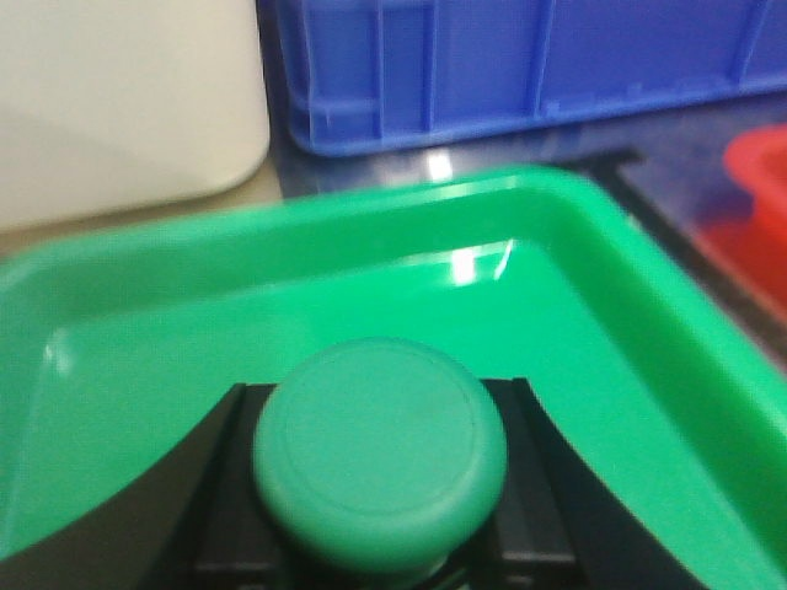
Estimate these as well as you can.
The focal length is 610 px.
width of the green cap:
0.035 meters
